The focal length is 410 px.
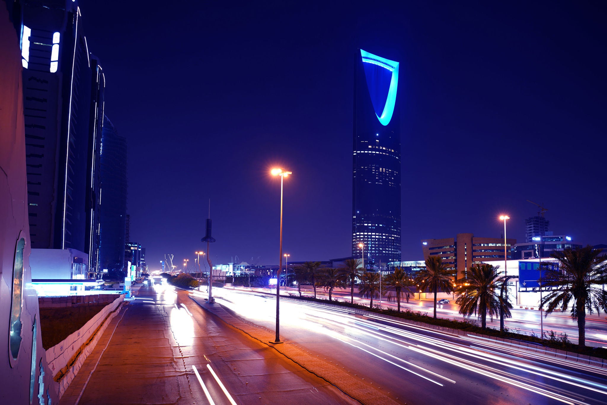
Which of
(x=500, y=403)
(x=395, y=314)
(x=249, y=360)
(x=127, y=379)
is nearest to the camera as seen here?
(x=500, y=403)

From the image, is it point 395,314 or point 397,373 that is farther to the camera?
point 395,314

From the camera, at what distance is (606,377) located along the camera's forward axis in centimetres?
1761

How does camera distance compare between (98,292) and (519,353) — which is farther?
(98,292)

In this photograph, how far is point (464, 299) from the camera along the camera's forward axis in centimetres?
3097

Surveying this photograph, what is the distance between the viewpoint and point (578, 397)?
14.4m

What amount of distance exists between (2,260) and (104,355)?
710 inches

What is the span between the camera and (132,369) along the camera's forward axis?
1780cm

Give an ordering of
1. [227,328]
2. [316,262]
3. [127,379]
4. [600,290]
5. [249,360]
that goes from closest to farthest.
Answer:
[127,379], [249,360], [600,290], [227,328], [316,262]

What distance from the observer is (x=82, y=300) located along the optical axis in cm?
4747

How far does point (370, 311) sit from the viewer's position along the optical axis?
43.3 metres

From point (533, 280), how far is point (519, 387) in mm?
48753

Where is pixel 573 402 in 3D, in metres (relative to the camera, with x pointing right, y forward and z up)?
(9.07, 13.73, -6.72)

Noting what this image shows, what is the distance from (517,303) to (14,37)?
6756 centimetres

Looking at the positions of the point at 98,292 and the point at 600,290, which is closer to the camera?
the point at 600,290

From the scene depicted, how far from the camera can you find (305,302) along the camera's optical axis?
192ft

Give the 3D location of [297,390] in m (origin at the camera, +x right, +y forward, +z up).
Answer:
(-0.23, 14.79, -6.79)

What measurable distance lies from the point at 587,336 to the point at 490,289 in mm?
10060

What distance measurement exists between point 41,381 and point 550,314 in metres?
60.0

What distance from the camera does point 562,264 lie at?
2586cm

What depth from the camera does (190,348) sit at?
22.8m

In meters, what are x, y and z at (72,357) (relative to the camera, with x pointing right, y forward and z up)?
(-9.65, 17.06, -6.49)

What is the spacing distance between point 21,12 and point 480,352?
24.1 meters
